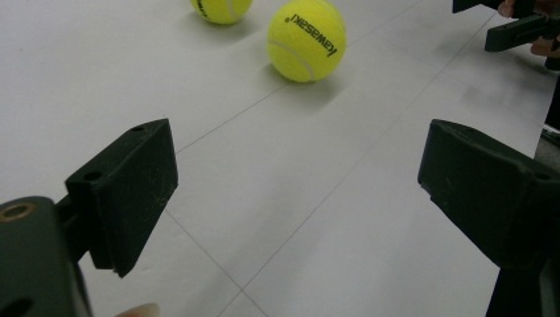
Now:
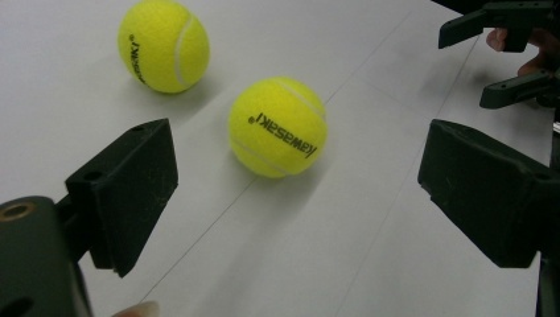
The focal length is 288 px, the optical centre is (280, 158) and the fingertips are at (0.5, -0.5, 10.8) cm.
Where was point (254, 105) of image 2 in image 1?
[290, 10]
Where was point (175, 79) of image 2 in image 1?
[227, 11]
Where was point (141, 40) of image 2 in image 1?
out of view
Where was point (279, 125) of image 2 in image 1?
[308, 23]
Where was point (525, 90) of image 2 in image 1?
[523, 31]
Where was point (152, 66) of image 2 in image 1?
[211, 1]
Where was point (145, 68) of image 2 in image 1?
[207, 2]
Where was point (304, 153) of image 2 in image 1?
[326, 51]
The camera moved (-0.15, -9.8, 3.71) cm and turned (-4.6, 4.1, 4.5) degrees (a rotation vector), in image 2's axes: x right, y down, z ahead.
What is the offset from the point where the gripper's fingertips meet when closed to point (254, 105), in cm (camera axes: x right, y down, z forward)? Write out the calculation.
In image 1: (290, 10)
Lens distortion: small
With the camera's turn undone = (290, 10) rotated by (4.6, -4.1, -4.5) degrees = (256, -20)
Shift in y = -20 − 105 = -125 px
Pixels from centre = -20 − 158 = -178 px
Depth = (focal length × move down − pixels from centre × move ahead) ÷ shift = (288 × (-9.8) − (-178) × 3.71) ÷ (-125) = (-2822.4 − (-660.38)) ÷ (-125) = -2162.02 ÷ (-125) = 17.3 cm
Right of the camera = (x − centre x) × depth ÷ focal length = (254 − 280) × 17.3 ÷ 288 = -1.6 cm
Down from the camera = (y − centre y) × depth ÷ focal length = (105 − 158) × 17.3 ÷ 288 = -3.2 cm
Offset = (right, down, depth) − fingertips = (-1.6, -3.2, 17.3) − (0.5, -0.5, 10.8) = (-2.1, -2.7, 6.5) cm
Between the fingers? no
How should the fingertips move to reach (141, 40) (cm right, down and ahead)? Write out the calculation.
In image 1: out of view, so can't triangulate
Estimated depth ≈ 19.2 cm
Right of the camera = (x − centre x) × depth ÷ focal length = (141 − 280) × 19.2 ÷ 288 = -9.3 cm
Down from the camera = (y − centre y) × depth ÷ focal length = (40 − 158) × 19.2 ÷ 288 = -7.9 cm
Offset = (right, down, depth) − fingertips = (-9.3, -7.9, 19.2) − (0.5, -0.5, 10.8) = (-9.8, -7.4, 8.4) cm
Between the fingers? no
